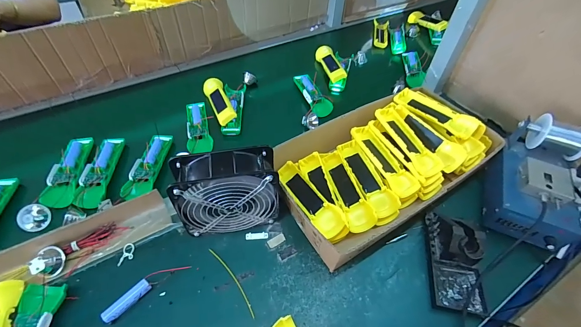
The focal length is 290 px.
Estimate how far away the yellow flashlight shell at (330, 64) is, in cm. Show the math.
Endpoints: (319, 47), (340, 79)
Real span ≈ 10.9 cm
Span in the image = sqrt((340 - 319)^2 + (79 - 47)^2) = 38 px
Depth = focal length * real span / span in the image = 290 * 10.9 / 38 = 83.2 cm
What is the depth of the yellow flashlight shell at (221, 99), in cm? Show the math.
Endpoints: (208, 78), (229, 122)
Real span ≈ 11.5 cm
Span in the image = sqrt((229 - 208)^2 + (122 - 78)^2) = 49 px
Depth = focal length * real span / span in the image = 290 * 11.5 / 49 = 68.1 cm
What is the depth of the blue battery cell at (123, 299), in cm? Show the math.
Endpoints: (102, 321), (148, 282)
Real span ≈ 8.5 cm
Span in the image = sqrt((148 - 102)^2 + (321 - 282)^2) = 60 px
Depth = focal length * real span / span in the image = 290 * 8.5 / 60 = 41.1 cm
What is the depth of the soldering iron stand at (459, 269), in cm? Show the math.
Endpoints: (427, 212), (486, 315)
Real span ≈ 18.3 cm
Span in the image = sqrt((486 - 427)^2 + (315 - 212)^2) = 119 px
Depth = focal length * real span / span in the image = 290 * 18.3 / 119 = 44.6 cm
